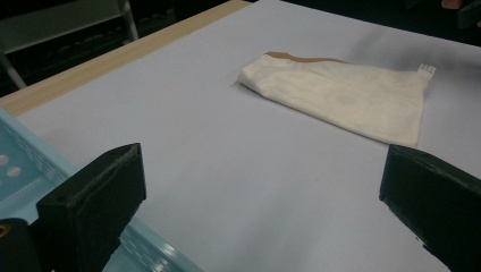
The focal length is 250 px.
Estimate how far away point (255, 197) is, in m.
0.23
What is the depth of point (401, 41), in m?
0.47
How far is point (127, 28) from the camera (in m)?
1.67
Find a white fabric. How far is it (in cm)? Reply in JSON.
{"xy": [366, 99], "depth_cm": 32.9}
